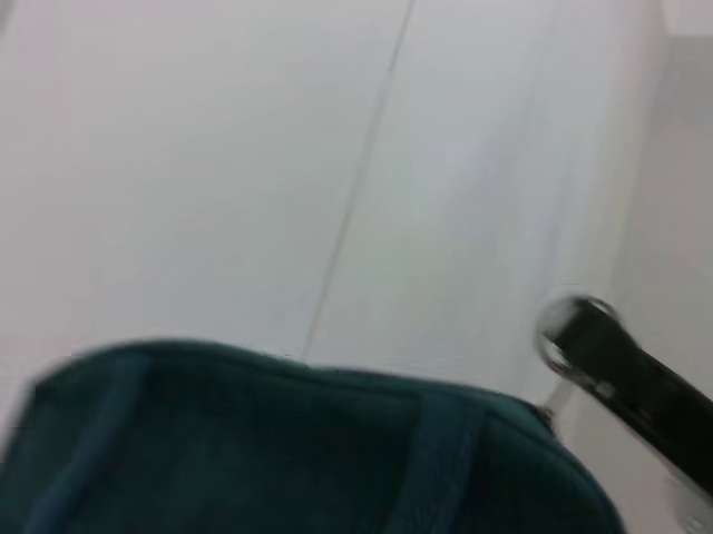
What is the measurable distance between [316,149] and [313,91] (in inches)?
2.03

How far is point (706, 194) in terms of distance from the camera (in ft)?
4.91

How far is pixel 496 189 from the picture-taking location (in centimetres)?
95.6

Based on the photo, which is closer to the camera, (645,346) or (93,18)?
(93,18)

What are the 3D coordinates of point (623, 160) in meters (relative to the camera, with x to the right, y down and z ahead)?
(0.579, -0.231, 1.446)

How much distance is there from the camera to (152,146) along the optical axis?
483mm

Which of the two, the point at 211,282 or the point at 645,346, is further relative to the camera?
the point at 645,346

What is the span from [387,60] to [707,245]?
1.08m

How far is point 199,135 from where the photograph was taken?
20.33 inches

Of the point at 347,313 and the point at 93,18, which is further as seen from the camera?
the point at 347,313

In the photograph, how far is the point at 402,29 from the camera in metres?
0.71

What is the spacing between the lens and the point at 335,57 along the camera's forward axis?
0.63 metres

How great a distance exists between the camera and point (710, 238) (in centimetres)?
146.9

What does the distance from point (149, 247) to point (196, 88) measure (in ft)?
0.40

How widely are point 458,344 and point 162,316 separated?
1.731ft

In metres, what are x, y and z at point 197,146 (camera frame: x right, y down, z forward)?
(-0.115, -0.094, 0.516)

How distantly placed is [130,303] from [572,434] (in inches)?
49.83

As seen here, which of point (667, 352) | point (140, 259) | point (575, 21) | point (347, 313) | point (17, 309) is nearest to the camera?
point (17, 309)

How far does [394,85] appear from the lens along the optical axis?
713 mm

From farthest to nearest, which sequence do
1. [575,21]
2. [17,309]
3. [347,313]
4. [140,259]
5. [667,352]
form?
[667,352] → [575,21] → [347,313] → [140,259] → [17,309]

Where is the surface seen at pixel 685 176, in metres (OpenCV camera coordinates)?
(0.749, -0.209, 1.526)

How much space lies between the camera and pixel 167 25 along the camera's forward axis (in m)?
0.48

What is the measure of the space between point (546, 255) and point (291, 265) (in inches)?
26.42
